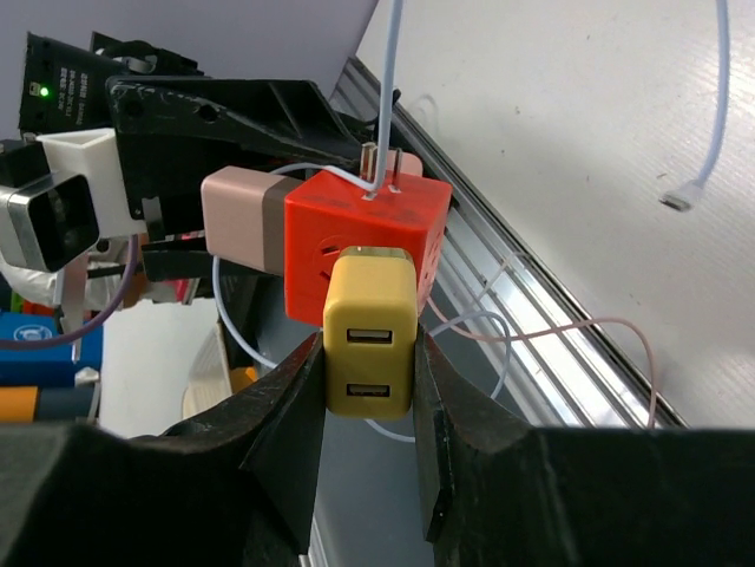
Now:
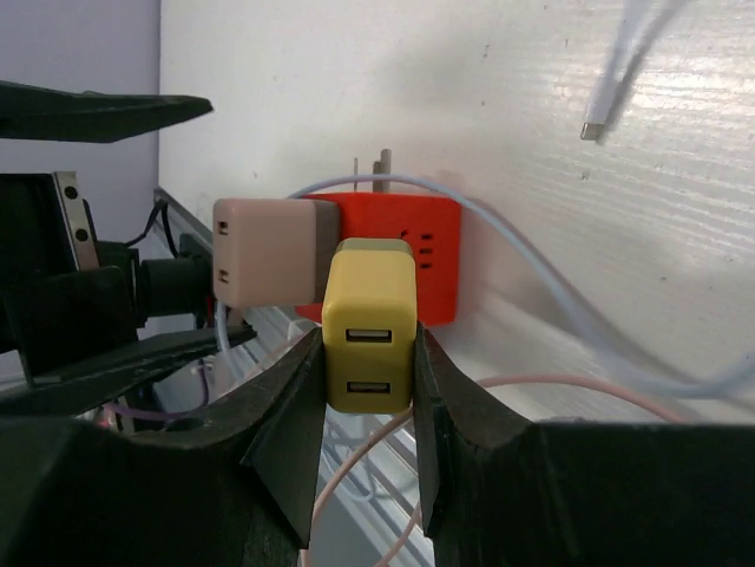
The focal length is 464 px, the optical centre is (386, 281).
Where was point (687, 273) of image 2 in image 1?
out of view
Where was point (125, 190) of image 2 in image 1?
[325, 49]
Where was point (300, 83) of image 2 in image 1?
[624, 60]
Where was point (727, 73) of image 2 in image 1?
out of view
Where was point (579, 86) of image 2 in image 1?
out of view
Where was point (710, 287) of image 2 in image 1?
out of view
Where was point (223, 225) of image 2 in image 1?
moved
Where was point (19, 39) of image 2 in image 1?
out of view
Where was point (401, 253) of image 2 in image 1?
moved
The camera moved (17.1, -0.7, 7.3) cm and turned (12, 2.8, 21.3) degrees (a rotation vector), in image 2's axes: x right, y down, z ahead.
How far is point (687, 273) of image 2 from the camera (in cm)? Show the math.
Match in image 1: out of view, so can't triangulate
Depth by eye ≈ 14.2 cm
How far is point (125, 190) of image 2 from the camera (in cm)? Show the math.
Match in image 1: (325, 49)
Lens distortion: small
Corrected for the turn = (325, 49) rotated by (-12, -2.8, -21.3) degrees = (249, 195)
Shift in x = 249 − 125 = 124 px
Pixels from centre = 249 − 386 = -137 px
Depth = (focal length × move right − pixels from centre × move ahead) / shift = (464 × 17.1 − (-137) × 7.3) / 124 = (7934.4 − (-1000.1)) / 124 = 8934.5 / 124 = 72.1 cm
